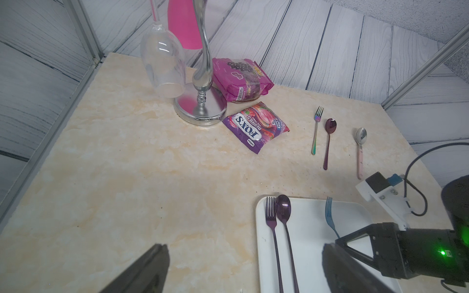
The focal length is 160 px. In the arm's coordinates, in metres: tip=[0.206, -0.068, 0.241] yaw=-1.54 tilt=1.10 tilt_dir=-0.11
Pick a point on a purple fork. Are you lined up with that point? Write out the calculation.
Purple fork: at (271, 219)
Going straight down, the gripper lands at: (202, 263)
Offset right in the image ≈ 0.129 m
Offset up in the image ≈ 0.073 m
Image right, in the arm's axes = (cos(yaw), sin(yaw)) = (cos(-1.54), sin(-1.54)) = (0.031, -1.000)
Image up, in the arm's axes = (-sin(yaw), cos(yaw)) = (1.000, 0.031)
Move = offset right × image right + offset up × image up = 0.129 × (0.031, -1.000) + 0.073 × (1.000, 0.031) = (0.077, -0.127) m
New position = tip + move = (0.206, -0.068) + (0.077, -0.127) = (0.283, -0.195) m
Length of the move = √(0.077² + (-0.127)²) = 0.149 m
Lined up (within 0.02 m)? 0.149 ≥ 0.02, so no
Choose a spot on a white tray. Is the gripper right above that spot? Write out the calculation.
White tray: at (311, 233)
Going straight down, the gripper lands at: (202, 263)
Offset right in the image ≈ 0.223 m
Offset up in the image ≈ 0.052 m
Image right, in the arm's axes = (cos(yaw), sin(yaw)) = (cos(-1.54), sin(-1.54)) = (0.031, -1.000)
Image up, in the arm's axes = (-sin(yaw), cos(yaw)) = (1.000, 0.031)
Move = offset right × image right + offset up × image up = 0.223 × (0.031, -1.000) + 0.052 × (1.000, 0.031) = (0.059, -0.221) m
New position = tip + move = (0.206, -0.068) + (0.059, -0.221) = (0.265, -0.289) m
Length of the move = √(0.059² + (-0.221)²) = 0.229 m
Lined up (within 0.02 m)? 0.229 ≥ 0.02, so no
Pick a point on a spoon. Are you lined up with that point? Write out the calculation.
Spoon: at (282, 200)
Going straight down, the gripper lands at: (202, 263)
Offset right in the image ≈ 0.152 m
Offset up in the image ≈ 0.105 m
Image right, in the arm's axes = (cos(yaw), sin(yaw)) = (cos(-1.54), sin(-1.54)) = (0.031, -1.000)
Image up, in the arm's axes = (-sin(yaw), cos(yaw)) = (1.000, 0.031)
Move = offset right × image right + offset up × image up = 0.152 × (0.031, -1.000) + 0.105 × (1.000, 0.031) = (0.110, -0.149) m
New position = tip + move = (0.206, -0.068) + (0.110, -0.149) = (0.316, -0.217) m
Length of the move = √(0.110² + (-0.149)²) = 0.185 m
Lined up (within 0.02 m)? 0.185 ≥ 0.02, so no
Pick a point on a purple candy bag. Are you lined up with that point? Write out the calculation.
Purple candy bag: at (241, 80)
Going straight down, the gripper lands at: (202, 263)
Offset right in the image ≈ 0.054 m
Offset up in the image ≈ 0.394 m
Image right, in the arm's axes = (cos(yaw), sin(yaw)) = (cos(-1.54), sin(-1.54)) = (0.031, -1.000)
Image up, in the arm's axes = (-sin(yaw), cos(yaw)) = (1.000, 0.031)
Move = offset right × image right + offset up × image up = 0.054 × (0.031, -1.000) + 0.394 × (1.000, 0.031) = (0.396, -0.042) m
New position = tip + move = (0.206, -0.068) + (0.396, -0.042) = (0.602, -0.110) m
Length of the move = √(0.396² + (-0.042)²) = 0.398 m
Lined up (within 0.02 m)? 0.398 ≥ 0.02, so no
